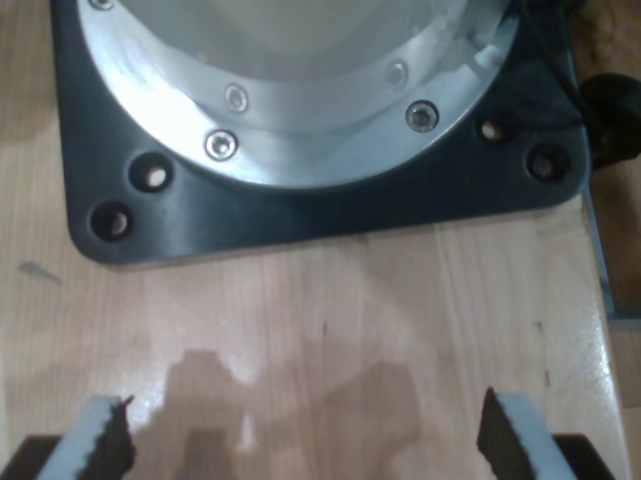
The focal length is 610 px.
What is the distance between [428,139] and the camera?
0.160 meters

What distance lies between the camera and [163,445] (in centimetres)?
16.9

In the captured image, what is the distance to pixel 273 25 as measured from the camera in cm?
12.9

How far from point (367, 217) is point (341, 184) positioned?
0.58 inches

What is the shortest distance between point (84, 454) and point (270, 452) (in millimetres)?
72

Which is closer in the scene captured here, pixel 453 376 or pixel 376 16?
pixel 376 16

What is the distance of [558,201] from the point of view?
168 mm

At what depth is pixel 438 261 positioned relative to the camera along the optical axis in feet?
0.564

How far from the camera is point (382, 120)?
15.9 cm

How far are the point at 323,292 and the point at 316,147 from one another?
0.134ft

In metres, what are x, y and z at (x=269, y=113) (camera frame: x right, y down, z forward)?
(-0.013, -0.034, 0.157)

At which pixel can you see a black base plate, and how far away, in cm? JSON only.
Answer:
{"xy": [299, 210], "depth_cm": 17.0}

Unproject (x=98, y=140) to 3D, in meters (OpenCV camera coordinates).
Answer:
(-0.063, -0.029, 0.173)

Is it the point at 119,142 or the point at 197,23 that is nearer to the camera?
the point at 197,23

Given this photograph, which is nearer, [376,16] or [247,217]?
[376,16]

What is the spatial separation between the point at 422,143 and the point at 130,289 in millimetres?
90

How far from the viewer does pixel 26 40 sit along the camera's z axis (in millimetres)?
183

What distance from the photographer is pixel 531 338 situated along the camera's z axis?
0.554ft
